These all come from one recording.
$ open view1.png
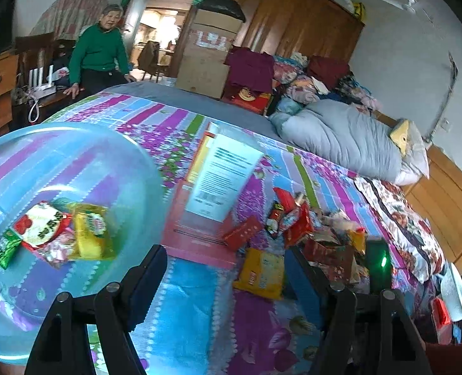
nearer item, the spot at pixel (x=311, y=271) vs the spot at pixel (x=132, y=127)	the spot at pixel (x=311, y=271)
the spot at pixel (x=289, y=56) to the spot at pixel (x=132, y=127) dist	197 centimeters
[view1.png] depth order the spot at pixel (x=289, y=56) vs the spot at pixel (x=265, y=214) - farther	the spot at pixel (x=289, y=56)
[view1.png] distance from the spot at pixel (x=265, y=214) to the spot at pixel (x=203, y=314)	29 centimeters
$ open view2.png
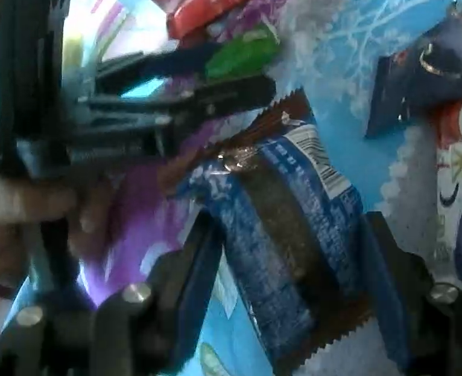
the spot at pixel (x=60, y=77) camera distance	18 centimeters
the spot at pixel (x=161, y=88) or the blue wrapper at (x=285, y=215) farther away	the spot at pixel (x=161, y=88)
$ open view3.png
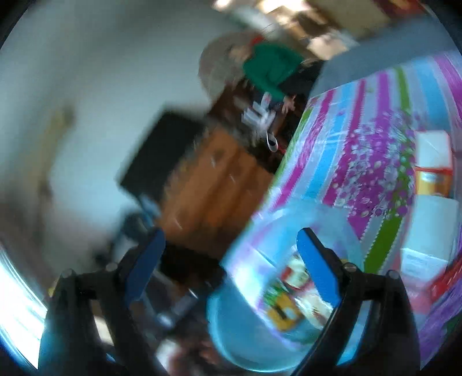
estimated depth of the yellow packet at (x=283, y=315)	29 centimeters
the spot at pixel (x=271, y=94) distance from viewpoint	141 centimeters
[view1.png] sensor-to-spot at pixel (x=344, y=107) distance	109 centimeters
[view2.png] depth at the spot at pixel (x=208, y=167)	12 centimeters
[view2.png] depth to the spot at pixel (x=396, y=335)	8 centimeters
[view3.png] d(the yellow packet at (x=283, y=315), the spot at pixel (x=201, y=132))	133 centimeters
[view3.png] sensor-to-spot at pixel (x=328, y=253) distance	8 centimeters
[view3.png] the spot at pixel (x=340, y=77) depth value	63 centimeters
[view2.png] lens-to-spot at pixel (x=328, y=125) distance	17 centimeters
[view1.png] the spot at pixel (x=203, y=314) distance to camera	21 centimeters
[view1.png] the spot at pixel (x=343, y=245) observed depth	35 centimeters
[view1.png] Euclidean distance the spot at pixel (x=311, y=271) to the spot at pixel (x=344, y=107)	139 centimeters
